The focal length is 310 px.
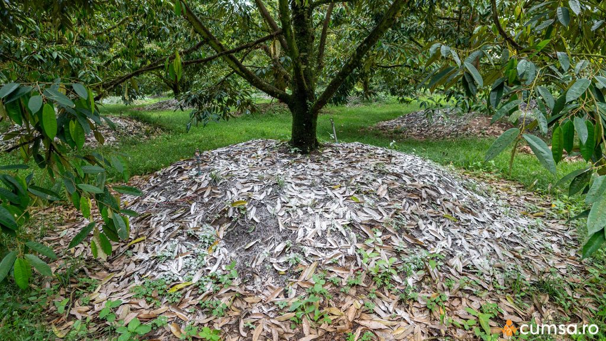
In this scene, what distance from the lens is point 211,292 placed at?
2.19m

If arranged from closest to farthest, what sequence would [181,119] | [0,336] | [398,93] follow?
1. [0,336]
2. [398,93]
3. [181,119]

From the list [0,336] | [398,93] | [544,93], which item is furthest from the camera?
[398,93]

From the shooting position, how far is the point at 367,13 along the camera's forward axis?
5211 mm

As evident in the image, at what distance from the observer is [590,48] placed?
7.07ft

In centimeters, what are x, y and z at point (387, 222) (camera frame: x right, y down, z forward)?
(74, 46, 268)

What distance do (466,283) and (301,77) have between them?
258 cm

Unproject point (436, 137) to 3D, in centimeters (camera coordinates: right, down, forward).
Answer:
(338, -85, 777)

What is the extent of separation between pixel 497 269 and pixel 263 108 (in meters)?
10.9

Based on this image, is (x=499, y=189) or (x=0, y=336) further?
(x=499, y=189)

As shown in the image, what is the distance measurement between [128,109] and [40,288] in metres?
13.1

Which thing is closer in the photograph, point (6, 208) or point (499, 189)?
point (6, 208)

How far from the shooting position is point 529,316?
208 centimetres

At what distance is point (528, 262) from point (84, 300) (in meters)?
3.42

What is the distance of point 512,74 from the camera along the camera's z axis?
138 cm

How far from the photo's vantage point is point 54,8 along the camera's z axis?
2572mm

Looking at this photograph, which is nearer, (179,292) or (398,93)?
(179,292)

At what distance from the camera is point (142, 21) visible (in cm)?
435

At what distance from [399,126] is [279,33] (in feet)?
21.5

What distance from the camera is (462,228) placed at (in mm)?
2781

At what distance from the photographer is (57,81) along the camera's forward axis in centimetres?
143

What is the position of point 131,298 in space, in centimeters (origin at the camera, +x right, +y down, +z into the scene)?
(-121, 90, 216)

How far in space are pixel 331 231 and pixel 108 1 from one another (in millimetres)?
3909
